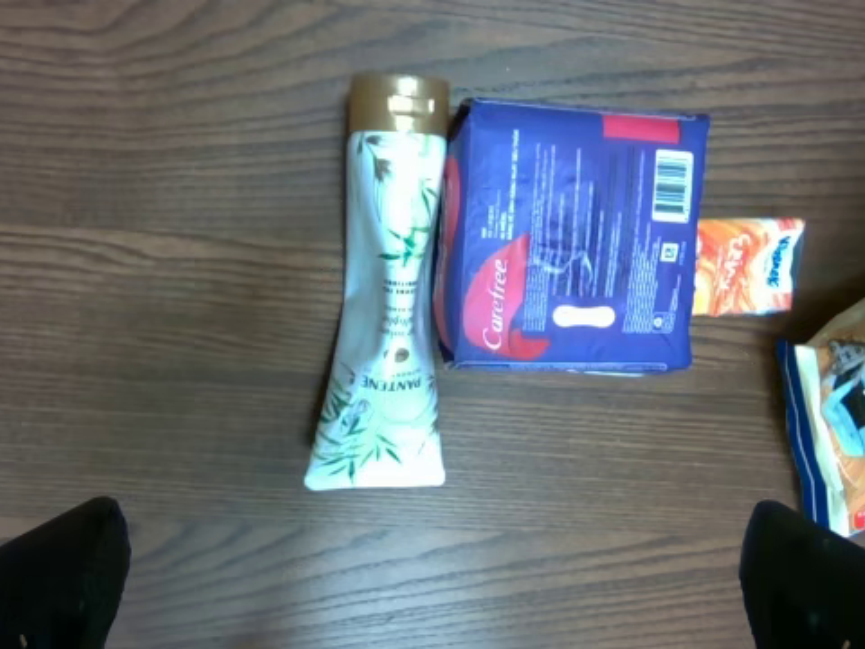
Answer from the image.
Rotating the image by a half turn, which half holds the blue pack, left or right? -> Left
To bring the blue pack to the middle of the view, should the viewport pan left or right? -> Right
